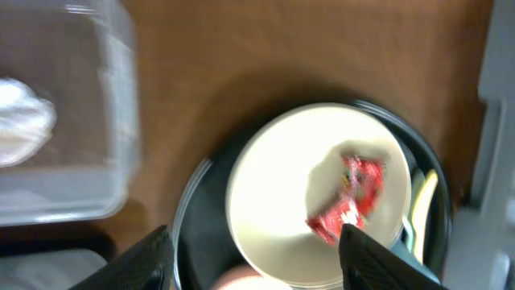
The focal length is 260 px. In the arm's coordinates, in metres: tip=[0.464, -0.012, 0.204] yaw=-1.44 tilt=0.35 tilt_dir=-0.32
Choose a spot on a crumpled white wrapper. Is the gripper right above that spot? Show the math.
Crumpled white wrapper: pixel (20, 121)
Spot straight below the gripper: (229, 149)
Offset right in the image ≈ -0.192 m
Offset up in the image ≈ 0.033 m
Image right, in the arm's axes = (cos(yaw), sin(yaw)) = (cos(-1.44), sin(-1.44)) = (0.130, -0.991)
Image up, in the arm's axes = (-sin(yaw), cos(yaw)) = (0.991, 0.130)
Move = offset right × image right + offset up × image up = -0.192 × (0.130, -0.991) + 0.033 × (0.991, 0.130) = (0.008, 0.195) m
New position = tip + move = (0.464, -0.012) + (0.008, 0.195) = (0.472, 0.183) m
Distance to move = √(0.008² + 0.195²) = 0.195 m
Lined up (within 0.02 m)? 0.195 ≥ 0.02, so no
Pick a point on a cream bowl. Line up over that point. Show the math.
Cream bowl: pixel (282, 193)
Spot straight below the gripper: (229, 149)
Offset right in the image ≈ 0.064 m
Offset up in the image ≈ -0.056 m
Image right, in the arm's axes = (cos(yaw), sin(yaw)) = (cos(-1.44), sin(-1.44)) = (0.130, -0.991)
Image up, in the arm's axes = (-sin(yaw), cos(yaw)) = (0.991, 0.130)
Move = offset right × image right + offset up × image up = 0.064 × (0.130, -0.991) + (-0.056) × (0.991, 0.130) = (-0.047, -0.071) m
New position = tip + move = (0.464, -0.012) + (-0.047, -0.071) = (0.417, -0.083) m
Distance to move = √((-0.047)² + (-0.071)²) = 0.085 m
Lined up already (within 0.02 m)? 0.085 ≥ 0.02, so no
